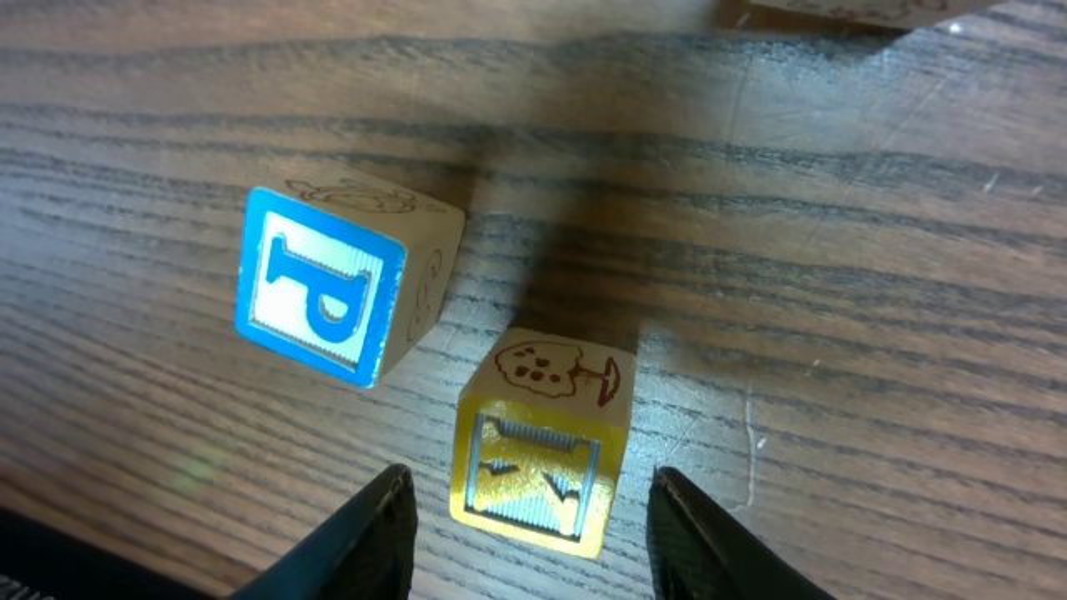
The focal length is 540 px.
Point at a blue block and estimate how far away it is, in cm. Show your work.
Position in the image: (320, 265)
Endpoints: (242, 258), (390, 318)
Size in the image = sqrt((390 - 242)**2 + (318 - 258)**2) = 160 px
Actual size ~ 2.9 cm
Distance from the camera = focal length * actual size / size in the image = 540 * 2.9 / 160 = 9.8 cm
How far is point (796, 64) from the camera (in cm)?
9.3
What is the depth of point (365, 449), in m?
0.143
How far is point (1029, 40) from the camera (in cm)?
8.5
